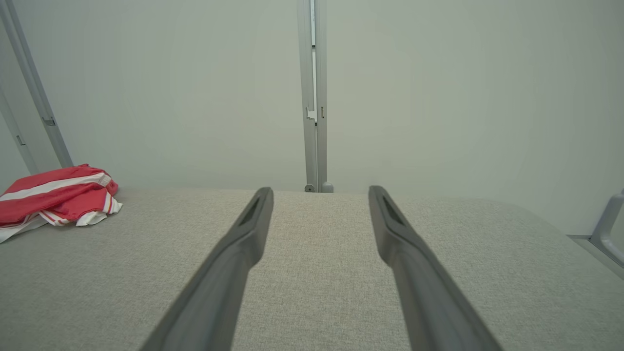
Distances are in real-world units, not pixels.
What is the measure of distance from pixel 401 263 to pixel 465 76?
25.68 inches

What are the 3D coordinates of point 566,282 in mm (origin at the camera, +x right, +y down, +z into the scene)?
(304, 130, 269)

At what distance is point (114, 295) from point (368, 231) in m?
0.334

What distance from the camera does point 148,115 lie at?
2.411 ft

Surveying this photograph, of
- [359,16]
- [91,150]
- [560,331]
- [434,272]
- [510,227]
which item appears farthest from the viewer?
[91,150]

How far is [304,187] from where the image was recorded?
73.3 cm

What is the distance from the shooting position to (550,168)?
24.14 inches

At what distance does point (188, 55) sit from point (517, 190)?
97.9 cm

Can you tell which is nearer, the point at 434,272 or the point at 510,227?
the point at 434,272

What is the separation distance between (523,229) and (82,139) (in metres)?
1.236

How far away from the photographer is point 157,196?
503 mm

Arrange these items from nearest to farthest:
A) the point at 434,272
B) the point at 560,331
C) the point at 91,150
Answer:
the point at 434,272 < the point at 560,331 < the point at 91,150

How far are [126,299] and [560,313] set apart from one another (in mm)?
472

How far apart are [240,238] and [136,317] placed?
0.858 feet

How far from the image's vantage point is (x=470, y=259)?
31.1 centimetres

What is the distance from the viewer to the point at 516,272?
288mm

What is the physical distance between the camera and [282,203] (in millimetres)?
458

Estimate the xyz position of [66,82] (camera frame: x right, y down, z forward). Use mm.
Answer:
(-788, -297, 734)

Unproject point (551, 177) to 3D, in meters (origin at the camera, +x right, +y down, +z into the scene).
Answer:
(0.648, 0.008, 0.622)

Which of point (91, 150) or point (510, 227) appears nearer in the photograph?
point (510, 227)

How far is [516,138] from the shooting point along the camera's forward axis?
59.7 cm

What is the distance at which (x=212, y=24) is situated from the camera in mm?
607

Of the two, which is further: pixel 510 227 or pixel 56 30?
pixel 56 30
